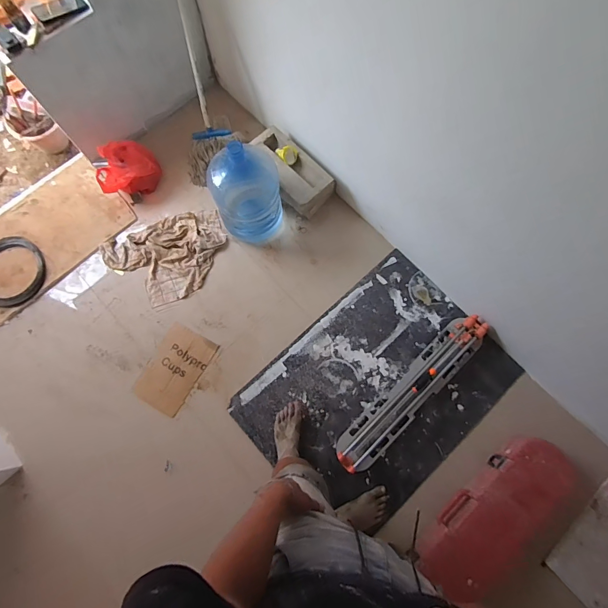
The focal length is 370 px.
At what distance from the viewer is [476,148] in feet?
3.56

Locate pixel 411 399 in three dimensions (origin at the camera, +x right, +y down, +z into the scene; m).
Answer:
(0.406, 0.360, 1.414)

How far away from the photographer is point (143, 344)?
1498mm

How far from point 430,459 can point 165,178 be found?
1.60m

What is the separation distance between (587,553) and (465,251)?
1.12 metres

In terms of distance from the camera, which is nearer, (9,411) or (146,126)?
(9,411)

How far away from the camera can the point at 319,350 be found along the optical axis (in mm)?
1491

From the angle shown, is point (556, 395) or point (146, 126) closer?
point (556, 395)

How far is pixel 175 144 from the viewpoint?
1716mm

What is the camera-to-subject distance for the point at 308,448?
137.8cm

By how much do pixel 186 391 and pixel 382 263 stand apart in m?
0.95

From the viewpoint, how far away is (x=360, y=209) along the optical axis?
64.52 inches

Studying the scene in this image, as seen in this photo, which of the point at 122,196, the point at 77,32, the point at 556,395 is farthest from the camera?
the point at 122,196

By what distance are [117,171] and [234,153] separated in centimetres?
65.1

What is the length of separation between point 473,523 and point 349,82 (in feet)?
4.99

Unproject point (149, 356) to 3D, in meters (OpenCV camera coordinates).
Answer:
(-0.610, 0.208, 1.473)

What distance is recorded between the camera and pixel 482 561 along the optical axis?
3.911 feet

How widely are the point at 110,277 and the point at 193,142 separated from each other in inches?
27.39

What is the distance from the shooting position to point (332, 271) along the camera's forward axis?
1.59m

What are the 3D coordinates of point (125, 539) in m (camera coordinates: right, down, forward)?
(-0.628, 0.830, 1.317)

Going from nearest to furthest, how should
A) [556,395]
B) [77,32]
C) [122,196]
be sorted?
[77,32], [556,395], [122,196]

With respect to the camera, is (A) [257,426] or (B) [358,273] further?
(B) [358,273]

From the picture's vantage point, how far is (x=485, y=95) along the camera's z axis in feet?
3.13
